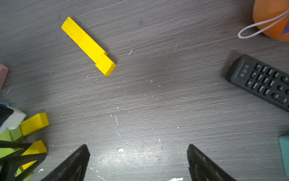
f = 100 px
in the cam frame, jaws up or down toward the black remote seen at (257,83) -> Up
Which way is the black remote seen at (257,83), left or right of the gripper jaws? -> Right
